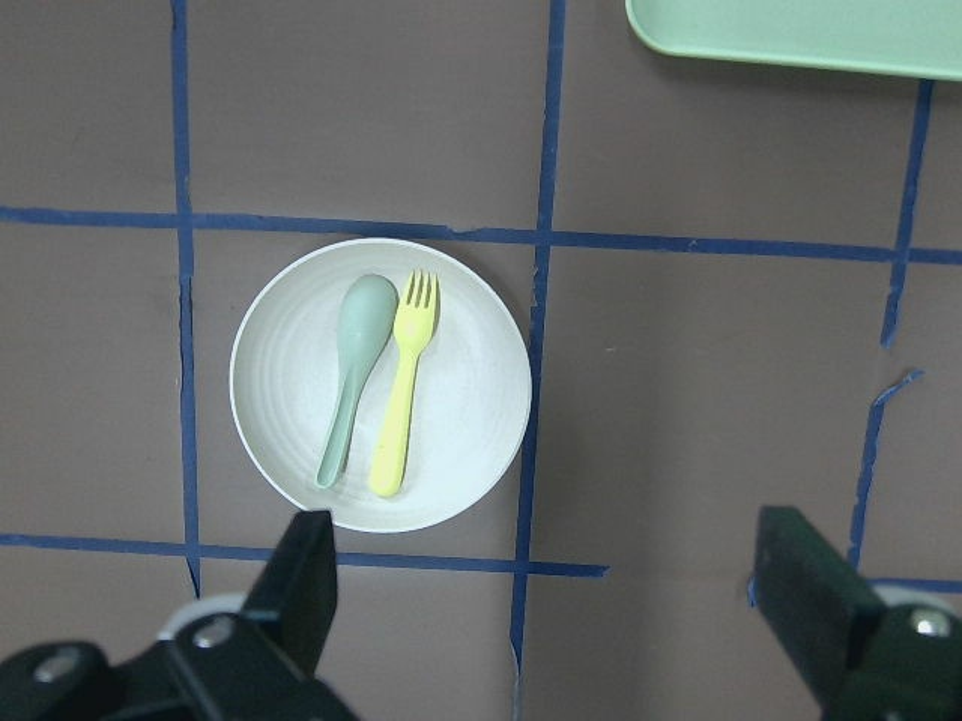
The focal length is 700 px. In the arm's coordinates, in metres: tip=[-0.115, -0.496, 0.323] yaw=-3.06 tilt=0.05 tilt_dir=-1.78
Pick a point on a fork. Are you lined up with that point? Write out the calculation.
Fork: at (415, 316)
Where the gripper would land: (514, 344)
Error right in the picture ≈ -0.065 m
Error up in the picture ≈ 0.019 m
Picture right, in the arm's axes = (cos(yaw), sin(yaw)) = (cos(-3.06), sin(-3.06)) = (-0.997, -0.082)
Picture up, in the arm's axes = (-sin(yaw), cos(yaw)) = (0.082, -0.997)
Move = error right × picture right + error up × picture up = -0.065 × (-0.997, -0.082) + 0.019 × (0.082, -0.997) = (0.066, -0.014) m
Target = tip + move = (-0.115, -0.496) + (0.066, -0.014) = (-0.049, -0.510) m
Length of the move = √(0.066² + (-0.014)²) = 0.067 m
Lined up (within 0.02 m)? 0.067 ≥ 0.02, so no
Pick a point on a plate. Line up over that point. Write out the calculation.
Plate: at (472, 391)
Where the gripper would land: (514, 344)
Error right in the picture ≈ -0.029 m
Error up in the picture ≈ -0.035 m
Picture right, in the arm's axes = (cos(yaw), sin(yaw)) = (cos(-3.06), sin(-3.06)) = (-0.997, -0.082)
Picture up, in the arm's axes = (-sin(yaw), cos(yaw)) = (0.082, -0.997)
Move = error right × picture right + error up × picture up = -0.029 × (-0.997, -0.082) + (-0.035) × (0.082, -0.997) = (0.026, 0.037) m
Target = tip + move = (-0.115, -0.496) + (0.026, 0.037) = (-0.089, -0.459) m
Length of the move = √(0.026² + 0.037²) = 0.045 m
Lined up to begin with (within 0.02 m)? 0.045 ≥ 0.02, so no
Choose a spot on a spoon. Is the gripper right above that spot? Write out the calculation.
Spoon: at (366, 322)
Where the gripper would land: (514, 344)
Error right in the picture ≈ -0.097 m
Error up in the picture ≈ 0.016 m
Picture right, in the arm's axes = (cos(yaw), sin(yaw)) = (cos(-3.06), sin(-3.06)) = (-0.997, -0.082)
Picture up, in the arm's axes = (-sin(yaw), cos(yaw)) = (0.082, -0.997)
Move = error right × picture right + error up × picture up = -0.097 × (-0.997, -0.082) + 0.016 × (0.082, -0.997) = (0.098, -0.008) m
Target = tip + move = (-0.115, -0.496) + (0.098, -0.008) = (-0.017, -0.504) m
Length of the move = √(0.098² + (-0.008)²) = 0.098 m
Lined up (within 0.02 m)? 0.098 ≥ 0.02, so no
